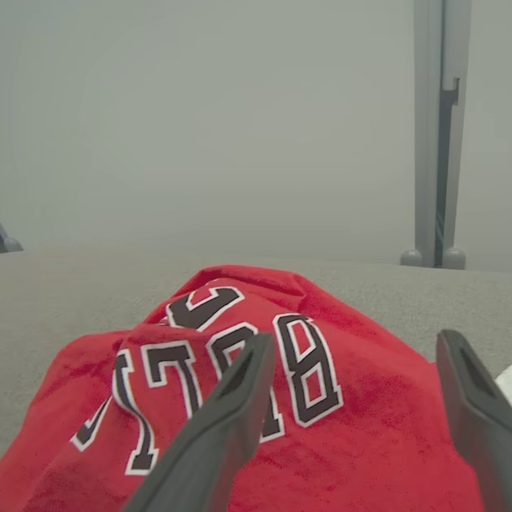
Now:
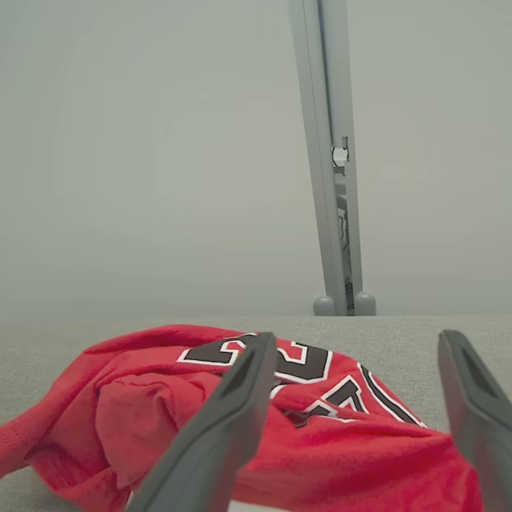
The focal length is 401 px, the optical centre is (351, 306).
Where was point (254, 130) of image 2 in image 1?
[360, 70]
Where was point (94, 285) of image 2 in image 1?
[192, 225]
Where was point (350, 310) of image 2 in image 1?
[438, 264]
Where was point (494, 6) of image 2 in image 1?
out of view
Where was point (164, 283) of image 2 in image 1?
[256, 227]
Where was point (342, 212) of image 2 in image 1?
[442, 162]
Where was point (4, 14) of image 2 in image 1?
out of view
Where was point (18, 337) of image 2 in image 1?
[138, 266]
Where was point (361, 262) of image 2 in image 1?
[455, 216]
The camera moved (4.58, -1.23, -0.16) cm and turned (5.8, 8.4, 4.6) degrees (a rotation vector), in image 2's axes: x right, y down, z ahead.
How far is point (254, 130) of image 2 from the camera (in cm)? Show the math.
Match in image 1: (360, 70)
Lens distortion: small
With the camera's turn undone = (360, 70) rotated by (-5.8, -8.4, -4.6) degrees = (285, 122)
Parallax in x = 285 - 254 = 31 px
Pixels from centre = 285 - 351 = -66 px
Depth = (focal length * move right - pixels from centre * move ahead) / parallax = (401 * 4.58 - (-66) * (-0.16)) / 31 = (1836.58 - 10.56) / 31 = 1826.02 / 31 = 58.9 cm
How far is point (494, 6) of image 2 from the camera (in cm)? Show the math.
Match in image 1: out of view, so can't triangulate
Depth: about 50.0 cm
